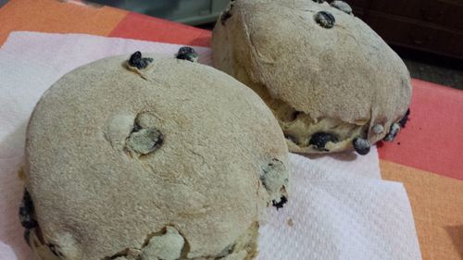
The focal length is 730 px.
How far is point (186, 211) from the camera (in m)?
0.38
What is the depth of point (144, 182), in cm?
38.1
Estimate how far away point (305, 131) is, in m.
0.49
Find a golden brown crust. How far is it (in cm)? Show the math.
Pixel: (144, 177)
Edges: (26, 166), (285, 149)
Size in the image = √((285 - 26)² + (166 - 149)²) = 260 px
Physical size ≈ 14.0 cm
Depth = focal length × physical size / size in the image = 730 × 14.0 / 260 = 39.3 cm
